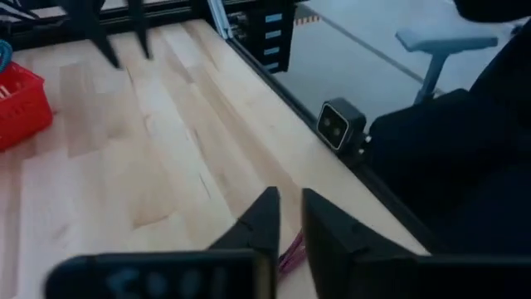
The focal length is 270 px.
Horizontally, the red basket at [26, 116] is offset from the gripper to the left.
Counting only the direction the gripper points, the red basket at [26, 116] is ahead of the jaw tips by 21.1 cm.
